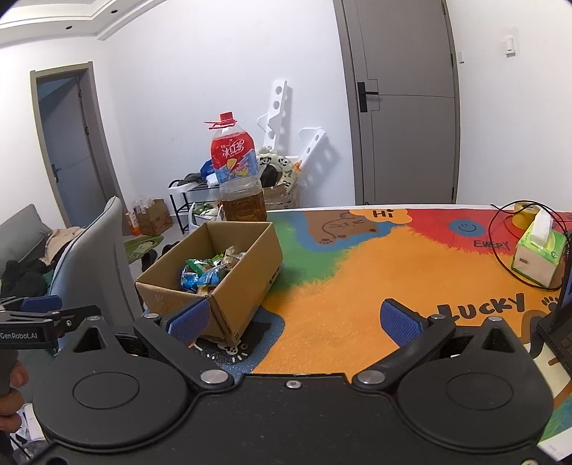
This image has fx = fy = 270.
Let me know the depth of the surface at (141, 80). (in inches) 76
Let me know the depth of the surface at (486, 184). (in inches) 52
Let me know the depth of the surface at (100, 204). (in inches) 95
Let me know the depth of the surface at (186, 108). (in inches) 79
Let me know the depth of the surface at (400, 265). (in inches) 18
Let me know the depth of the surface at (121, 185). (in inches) 95
